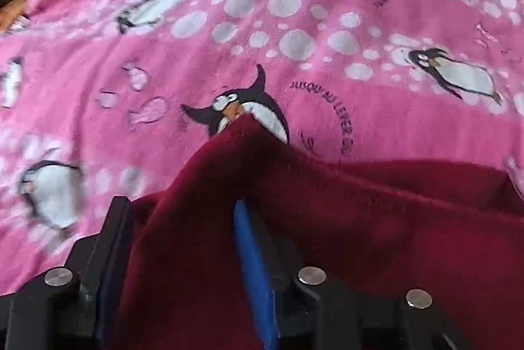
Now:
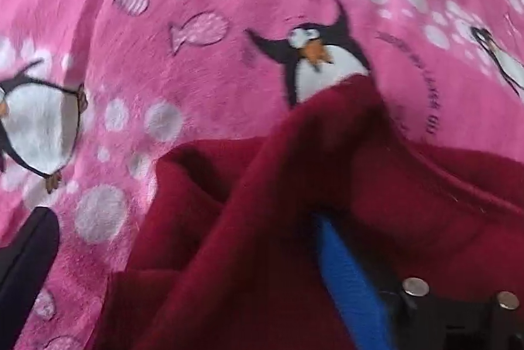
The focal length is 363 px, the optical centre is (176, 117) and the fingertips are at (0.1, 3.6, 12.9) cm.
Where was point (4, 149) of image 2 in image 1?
[36, 214]
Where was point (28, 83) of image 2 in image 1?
[47, 165]
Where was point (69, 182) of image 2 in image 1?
[77, 232]
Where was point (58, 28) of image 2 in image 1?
[63, 124]
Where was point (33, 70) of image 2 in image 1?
[50, 155]
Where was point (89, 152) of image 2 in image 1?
[89, 209]
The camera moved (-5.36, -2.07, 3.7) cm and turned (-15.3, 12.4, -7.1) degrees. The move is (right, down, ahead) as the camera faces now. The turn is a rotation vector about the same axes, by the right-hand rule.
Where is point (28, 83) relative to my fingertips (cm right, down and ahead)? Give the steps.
Same point in image 1: (47, 165)
Lens distortion: small
Corrected for the turn = (47, 165) rotated by (15.3, -12.4, 7.1) degrees = (-51, 44)
Disparity in x = -51 - 28 = -79 px
Pixels from centre = -51 - 176 = -227 px
Depth = (focal length · move right - pixels from centre · move ahead) / disparity = (363 · (-5.36) - (-227) · 3.7) / (-79) = (-1945.68 - (-839.9)) / (-79) = -1105.78 / (-79) = 14.0 cm
Right of the camera ≈ -6.1 cm
Down from the camera ≈ -1.4 cm
Offset = (right, down, depth) - fingertips = (-6.1, -1.4, 14.0) - (0.1, 3.6, 12.9) = (-6.2, -5.0, 1.1) cm
Between the fingers? no
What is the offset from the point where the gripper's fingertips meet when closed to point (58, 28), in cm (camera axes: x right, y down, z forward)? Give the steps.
Same point in image 1: (63, 124)
Lens distortion: small
Corrected for the turn = (63, 124) rotated by (15.3, -12.4, 7.1) degrees = (-31, -1)
Disparity in x = -31 - 58 = -89 px
Pixels from centre = -31 - 176 = -207 px
Depth = (focal length · move right - pixels from centre · move ahead) / disparity = (363 · (-5.36) - (-207) · 3.7) / (-89) = (-1945.68 - (-765.9)) / (-89) = -1179.78 / (-89) = 13.3 cm
Right of the camera ≈ -4.6 cm
Down from the camera ≈ -3.5 cm
Offset = (right, down, depth) - fingertips = (-4.6, -3.5, 13.3) - (0.1, 3.6, 12.9) = (-4.7, -7.1, 0.4) cm
Between the fingers? no
